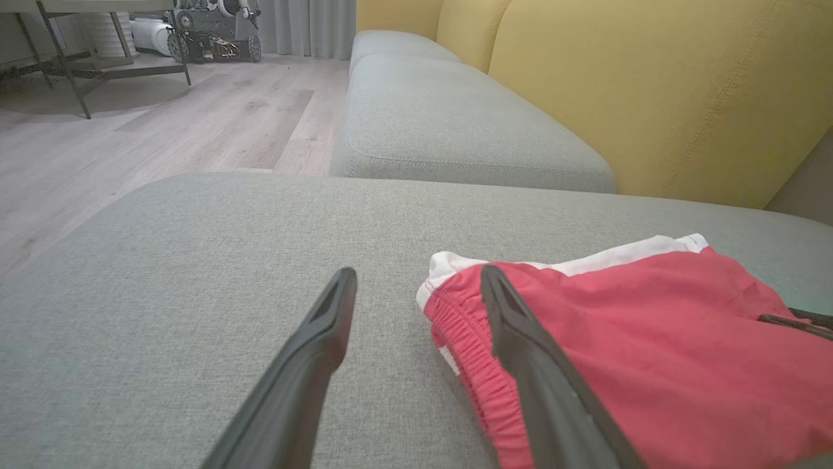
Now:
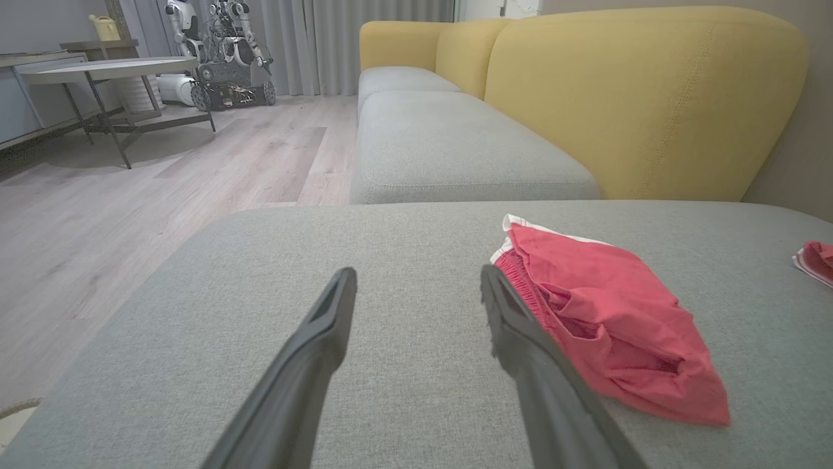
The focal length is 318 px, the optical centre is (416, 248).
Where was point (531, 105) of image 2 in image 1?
[541, 82]
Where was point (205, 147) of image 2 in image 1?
[176, 101]
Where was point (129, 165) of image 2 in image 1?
[88, 115]
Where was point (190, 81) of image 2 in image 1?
[167, 27]
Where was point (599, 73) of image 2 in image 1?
[628, 49]
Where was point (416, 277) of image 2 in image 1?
[404, 286]
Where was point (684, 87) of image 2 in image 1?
[731, 71]
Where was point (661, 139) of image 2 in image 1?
[696, 130]
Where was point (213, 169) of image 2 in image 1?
[182, 126]
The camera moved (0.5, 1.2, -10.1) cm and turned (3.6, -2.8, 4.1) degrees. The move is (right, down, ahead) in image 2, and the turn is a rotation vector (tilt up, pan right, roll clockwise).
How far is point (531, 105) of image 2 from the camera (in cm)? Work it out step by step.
Same point in image 1: (541, 82)
Lens distortion: small
Without the rotation = (541, 82) rotated by (-3.6, 2.8, -4.1) degrees = (544, 95)
Shift in x = 544 − 531 = 13 px
Pixels from centre = 544 − 416 = 128 px
Depth = (focal length × move right − pixels from centre × move ahead) / shift = (318 × 0.5 − 128 × (-10.1)) / 13 = (159 − (-1292.8)) / 13 = 1451.8 / 13 = 111.7 cm
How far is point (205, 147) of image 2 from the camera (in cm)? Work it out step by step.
Same point in image 1: (176, 101)
Lens distortion: small
Without the rotation = (176, 101) rotated by (-3.6, 2.8, -4.1) degrees = (196, 145)
Shift in x = 196 − 205 = -9 px, too small to triangulate
Depth ≈ 187.8 cm
